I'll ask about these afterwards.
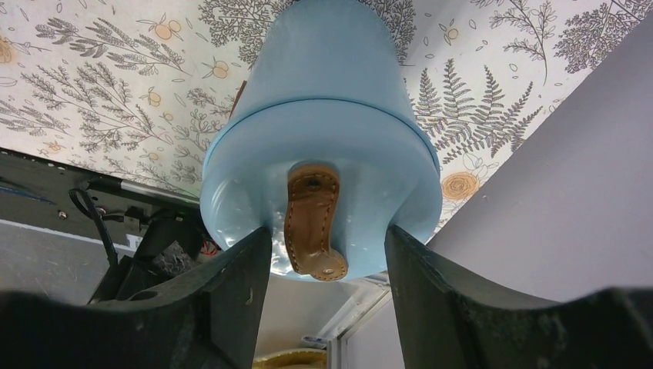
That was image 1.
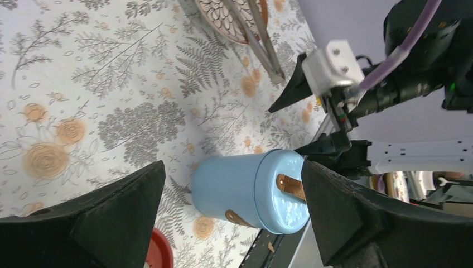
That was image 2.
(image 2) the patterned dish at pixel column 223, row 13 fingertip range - 418 mm.
